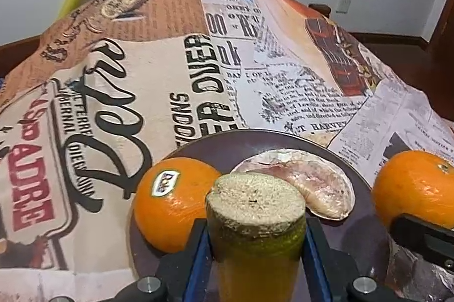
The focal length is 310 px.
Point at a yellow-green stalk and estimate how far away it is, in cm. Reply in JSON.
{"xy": [256, 255], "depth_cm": 9.8}
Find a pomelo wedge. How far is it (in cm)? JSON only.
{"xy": [308, 182], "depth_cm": 24.5}
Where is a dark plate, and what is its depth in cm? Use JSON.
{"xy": [363, 227], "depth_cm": 23.1}
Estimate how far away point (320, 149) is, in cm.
27.6
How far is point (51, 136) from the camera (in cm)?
25.4
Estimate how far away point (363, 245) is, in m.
0.220
